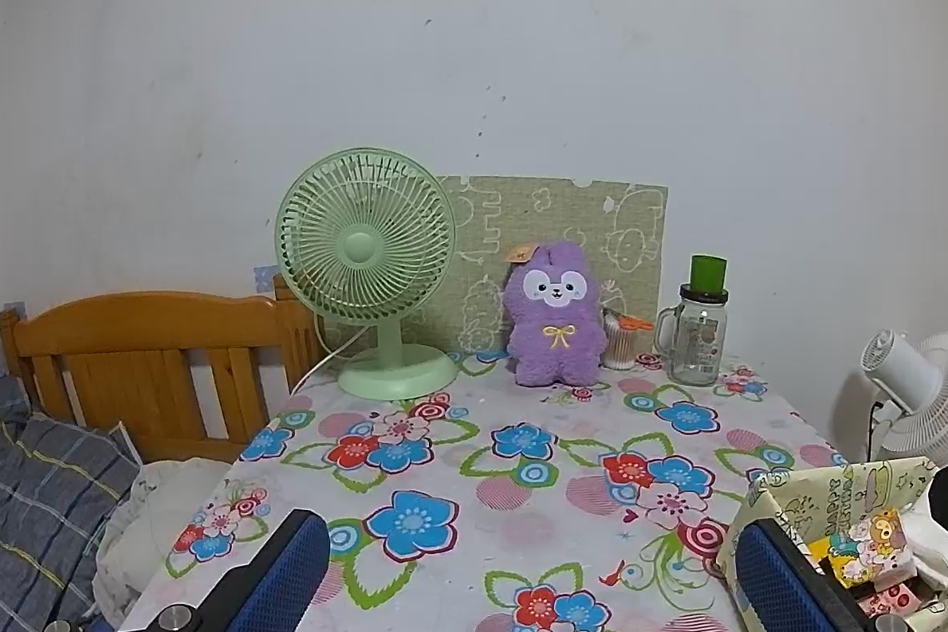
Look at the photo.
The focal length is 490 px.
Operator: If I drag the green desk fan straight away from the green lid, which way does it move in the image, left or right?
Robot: Left.
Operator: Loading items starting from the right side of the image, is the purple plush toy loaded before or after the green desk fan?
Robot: Before.
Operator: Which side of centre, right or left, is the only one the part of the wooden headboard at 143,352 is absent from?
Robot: Right.
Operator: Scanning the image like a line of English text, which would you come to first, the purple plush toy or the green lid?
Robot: The purple plush toy.
